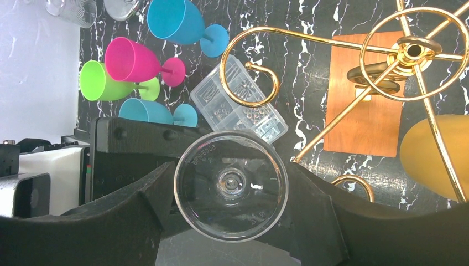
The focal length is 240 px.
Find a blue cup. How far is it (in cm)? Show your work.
Pixel: (157, 114)
Edge pixels: (121, 107), (172, 115)
Span in pixels = sqrt((172 - 121)^2 + (115 - 107)^2) = 52 px
Physical span ≈ 10.1 cm
Distance = focal length * physical span / span in pixels = 240 * 10.1 / 52 = 46.6 cm
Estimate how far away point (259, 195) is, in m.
0.156
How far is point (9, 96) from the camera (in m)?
0.673
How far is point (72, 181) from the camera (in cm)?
15.5
